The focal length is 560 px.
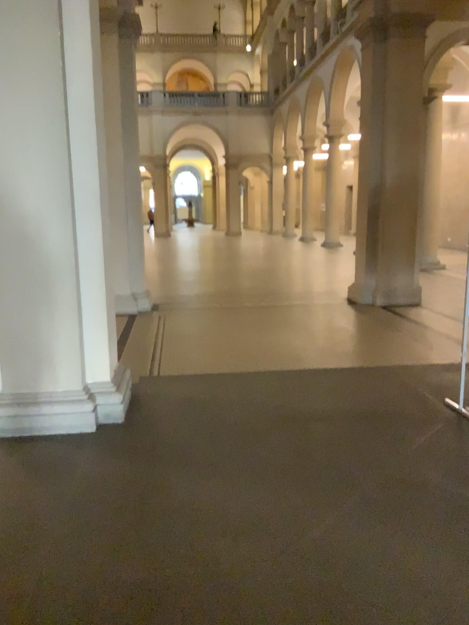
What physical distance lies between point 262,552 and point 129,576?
23.4 inches

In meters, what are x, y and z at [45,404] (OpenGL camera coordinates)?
(-1.36, -0.65, -4.04)

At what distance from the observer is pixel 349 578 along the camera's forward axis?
7.76ft

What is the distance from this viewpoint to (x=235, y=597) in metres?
2.27

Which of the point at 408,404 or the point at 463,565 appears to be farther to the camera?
the point at 408,404

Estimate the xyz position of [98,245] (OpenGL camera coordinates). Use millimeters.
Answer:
(-997, 493, -4118)

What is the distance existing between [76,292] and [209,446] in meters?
1.43

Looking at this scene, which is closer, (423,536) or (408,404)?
(423,536)

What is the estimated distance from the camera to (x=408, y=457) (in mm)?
3521

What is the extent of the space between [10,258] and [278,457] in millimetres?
2215

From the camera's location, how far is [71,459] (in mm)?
3531

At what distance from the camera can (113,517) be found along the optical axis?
2860 millimetres

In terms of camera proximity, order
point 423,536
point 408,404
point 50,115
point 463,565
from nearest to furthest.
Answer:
point 463,565
point 423,536
point 50,115
point 408,404

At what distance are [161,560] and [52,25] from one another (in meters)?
3.30

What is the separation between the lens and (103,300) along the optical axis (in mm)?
4262

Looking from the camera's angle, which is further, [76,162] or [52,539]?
[76,162]

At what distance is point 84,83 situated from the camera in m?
3.86

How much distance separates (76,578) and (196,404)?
218 centimetres

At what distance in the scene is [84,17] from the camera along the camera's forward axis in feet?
12.6

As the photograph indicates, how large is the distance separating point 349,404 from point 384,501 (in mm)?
1507

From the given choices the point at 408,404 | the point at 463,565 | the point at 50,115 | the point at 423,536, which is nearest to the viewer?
the point at 463,565

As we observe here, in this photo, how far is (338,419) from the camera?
4.14 m

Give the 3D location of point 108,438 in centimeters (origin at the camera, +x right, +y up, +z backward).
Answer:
(-86, -86, -385)
